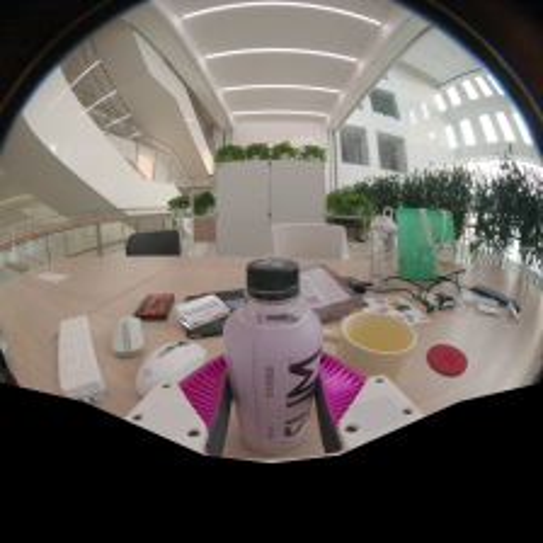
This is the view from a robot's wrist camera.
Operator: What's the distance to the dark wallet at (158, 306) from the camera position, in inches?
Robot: about 16.6 in
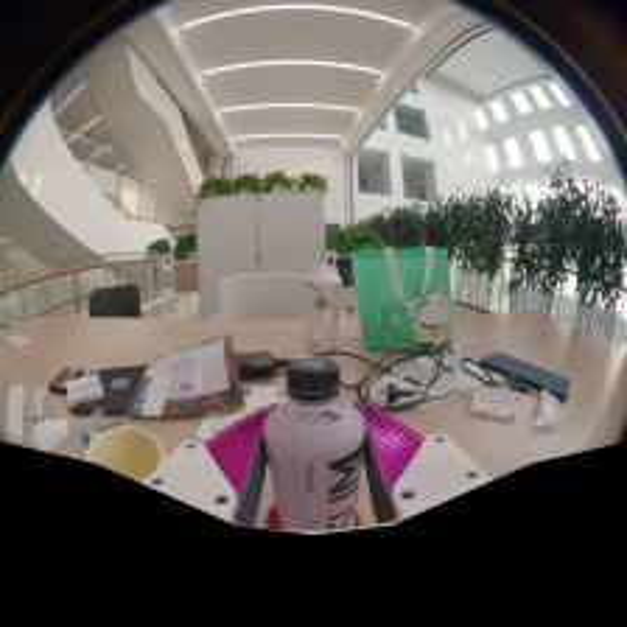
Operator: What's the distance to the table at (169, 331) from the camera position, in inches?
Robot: about 28.2 in
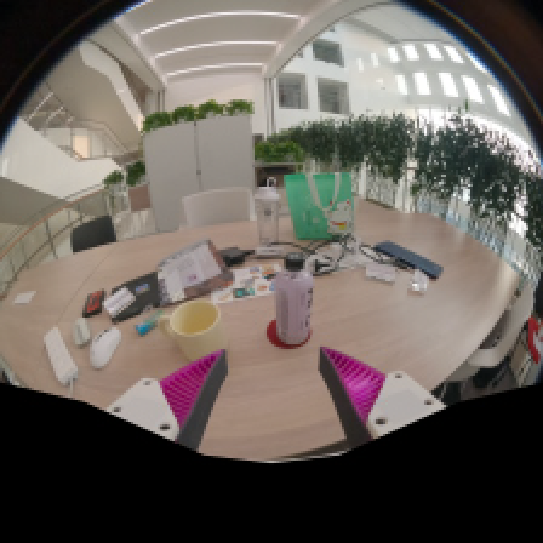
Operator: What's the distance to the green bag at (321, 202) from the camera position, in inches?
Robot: about 29.7 in
